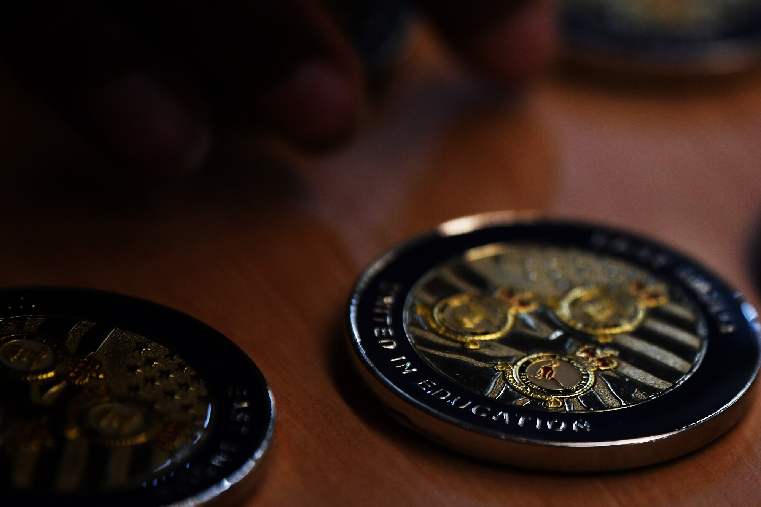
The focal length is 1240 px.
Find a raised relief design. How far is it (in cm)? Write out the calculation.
Pixel: (553, 326)
Edge pixels: (407, 310), (701, 345)
Span in the image = √((701 − 407)² + (345 − 310)²) = 296 px
Real span ≈ 3.3 cm
Distance = focal length × real span ÷ span in the image = 1240 × 3.3 ÷ 296 = 13.8 cm
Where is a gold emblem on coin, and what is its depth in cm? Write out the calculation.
Pixel: (477, 315)
Edge pixels: (428, 323), (536, 306)
Span in the image = √((536 − 428)² + (323 − 306)²) = 109 px
Real span ≈ 1.2 cm
Distance = focal length × real span ÷ span in the image = 1240 × 1.2 ÷ 109 = 13.7 cm
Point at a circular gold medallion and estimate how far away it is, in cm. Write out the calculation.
Pixel: (548, 377)
Edge pixels: (496, 368), (593, 380)
Span in the image = √((593 − 496)² + (380 − 368)²) = 98 px
Real span ≈ 1.0 cm
Distance = focal length × real span ÷ span in the image = 1240 × 1.0 ÷ 98 = 12.7 cm
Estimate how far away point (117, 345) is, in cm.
12.9
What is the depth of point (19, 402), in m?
0.121
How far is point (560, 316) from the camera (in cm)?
14.1
